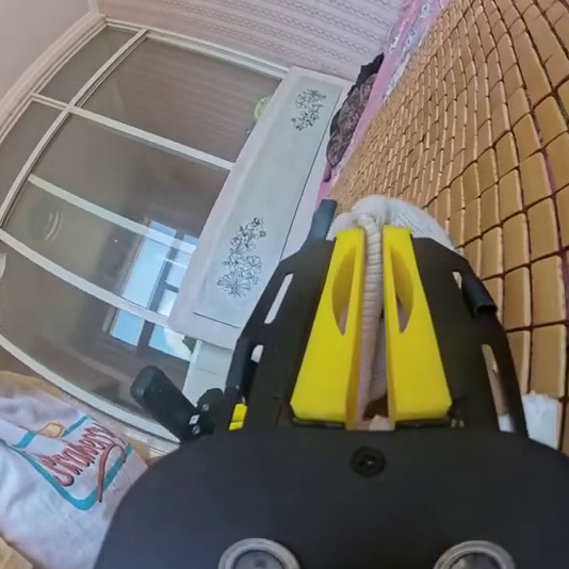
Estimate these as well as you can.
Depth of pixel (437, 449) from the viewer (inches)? 1.8 in
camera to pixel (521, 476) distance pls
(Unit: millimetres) 37 mm
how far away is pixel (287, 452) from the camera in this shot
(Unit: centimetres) 5.4 cm
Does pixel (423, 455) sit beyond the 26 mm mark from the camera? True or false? True
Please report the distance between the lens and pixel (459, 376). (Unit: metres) 0.061 m
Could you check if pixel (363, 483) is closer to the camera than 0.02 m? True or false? False
